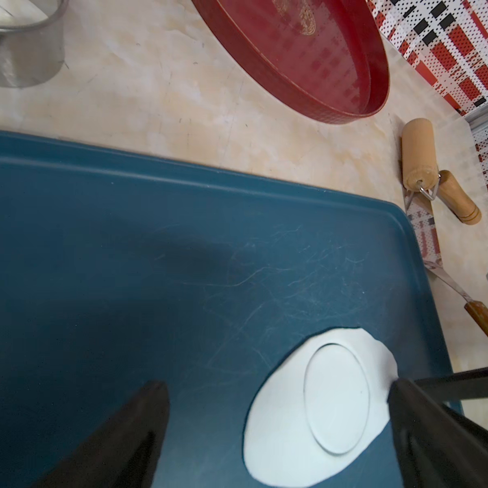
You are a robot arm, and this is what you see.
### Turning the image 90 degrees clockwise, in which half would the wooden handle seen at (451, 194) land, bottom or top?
Bottom.

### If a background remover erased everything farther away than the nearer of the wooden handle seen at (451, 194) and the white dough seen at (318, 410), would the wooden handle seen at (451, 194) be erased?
Yes.

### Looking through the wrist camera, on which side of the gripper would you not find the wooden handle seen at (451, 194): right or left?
Left.

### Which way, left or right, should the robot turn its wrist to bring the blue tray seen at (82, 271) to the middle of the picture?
Left.

